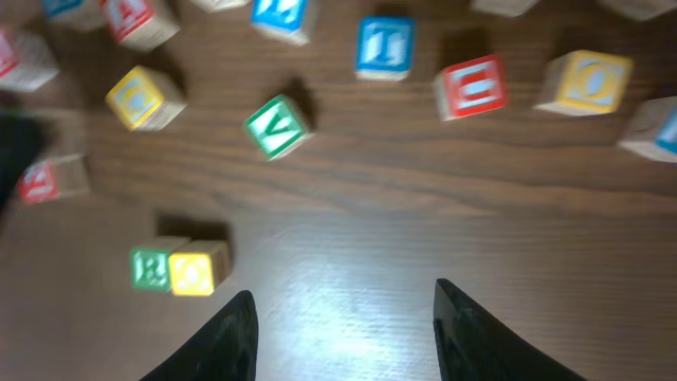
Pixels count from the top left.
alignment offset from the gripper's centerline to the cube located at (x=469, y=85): Right 8 centimetres, up 4 centimetres
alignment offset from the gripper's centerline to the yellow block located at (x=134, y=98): Left 13 centimetres, up 3 centimetres
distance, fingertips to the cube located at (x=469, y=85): 16 centimetres
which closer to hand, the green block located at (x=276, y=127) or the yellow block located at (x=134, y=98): The green block
